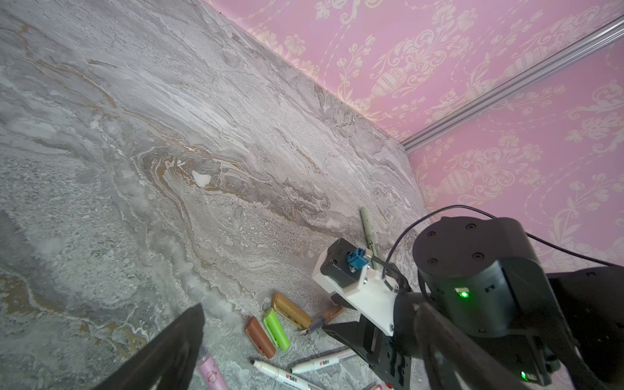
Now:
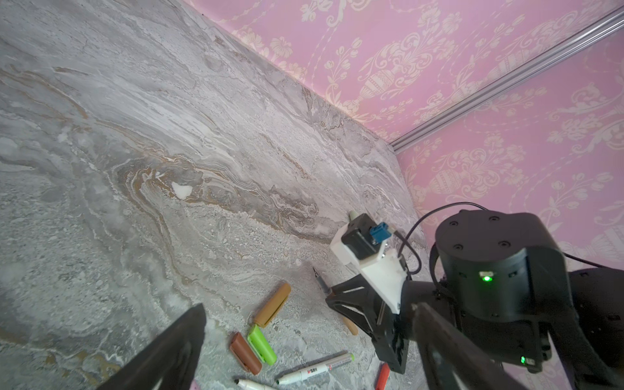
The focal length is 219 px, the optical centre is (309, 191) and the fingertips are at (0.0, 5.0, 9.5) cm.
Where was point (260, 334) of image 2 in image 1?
[275, 319]
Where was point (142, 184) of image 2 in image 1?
[165, 171]
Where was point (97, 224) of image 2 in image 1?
[124, 206]
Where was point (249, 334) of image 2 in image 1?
[264, 319]
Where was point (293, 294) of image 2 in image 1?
[306, 284]
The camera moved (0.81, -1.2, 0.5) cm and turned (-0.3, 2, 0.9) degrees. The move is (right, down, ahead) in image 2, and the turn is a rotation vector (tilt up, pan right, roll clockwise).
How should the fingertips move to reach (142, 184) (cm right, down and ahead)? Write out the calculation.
Same point in image 1: (165, 171)
Lens distortion: small
With the camera's turn undone = (165, 171) rotated by (0.3, -2, -0.9) degrees = (153, 172)
Shift in y = 172 − 184 = -12 px
Pixels from centre = 172 − 191 = -19 px
Depth = (focal length × move down − pixels from centre × move ahead) / shift = (219 × (-1.2) − (-19) × 0.5) / (-12) = (-262.8 − (-9.5)) / (-12) = -253.3 / (-12) = 21.1 cm
Right of the camera = (x − centre x) × depth / focal length = (142 − 309) × 21.1 / 219 = -16.1 cm
Down from the camera = (y − centre y) × depth / focal length = (184 − 191) × 21.1 / 219 = -0.7 cm
Offset = (right, down, depth) − fingertips = (-16.1, -0.7, 21.1) − (0.0, 5.0, 9.5) = (-16.1, -5.7, 11.6) cm
Between the fingers? no
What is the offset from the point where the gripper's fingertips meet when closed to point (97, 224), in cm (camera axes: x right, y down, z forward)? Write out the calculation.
Same point in image 1: (124, 206)
Lens distortion: small, but non-square pixels can throw off triangulation
Depth ≈ 18.7 cm
Right of the camera ≈ -18.2 cm
Down from the camera ≈ 2.6 cm
Offset = (right, down, depth) − fingertips = (-18.2, 2.6, 18.7) − (0.0, 5.0, 9.5) = (-18.2, -2.4, 9.2) cm
Between the fingers? no
